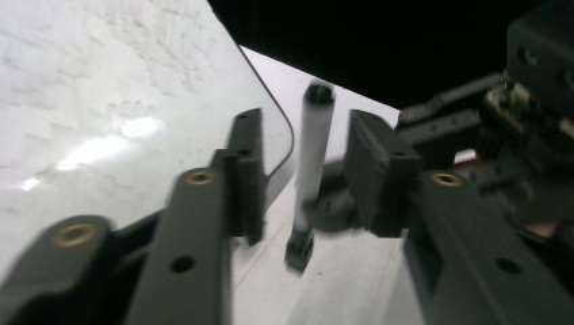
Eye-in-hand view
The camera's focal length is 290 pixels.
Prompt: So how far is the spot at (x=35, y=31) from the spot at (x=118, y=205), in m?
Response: 0.109

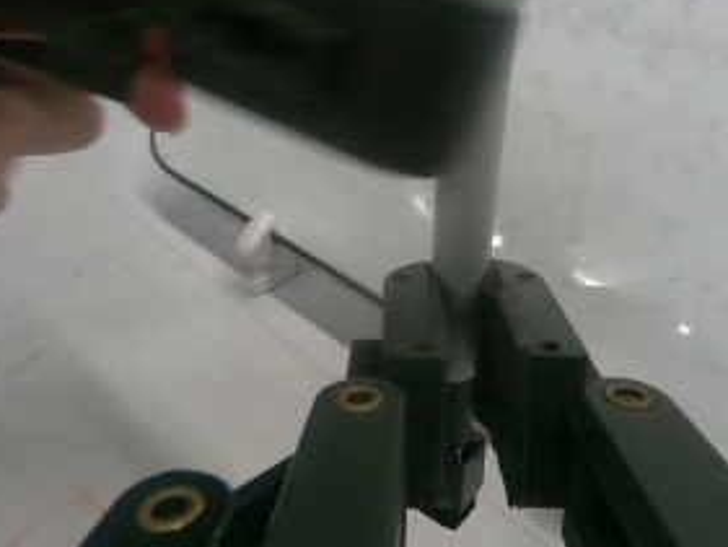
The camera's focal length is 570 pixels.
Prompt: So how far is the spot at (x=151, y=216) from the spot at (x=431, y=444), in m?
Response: 0.286

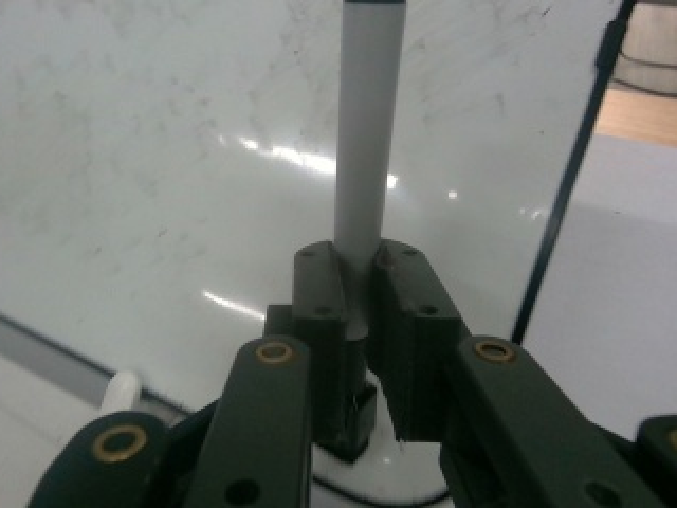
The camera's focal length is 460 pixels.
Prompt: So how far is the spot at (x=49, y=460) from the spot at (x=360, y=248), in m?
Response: 0.165

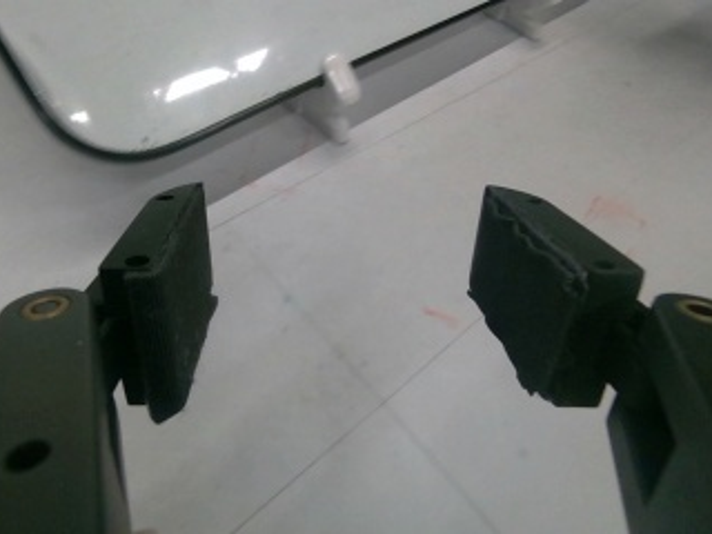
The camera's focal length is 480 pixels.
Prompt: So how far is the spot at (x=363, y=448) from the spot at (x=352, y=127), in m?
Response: 0.151

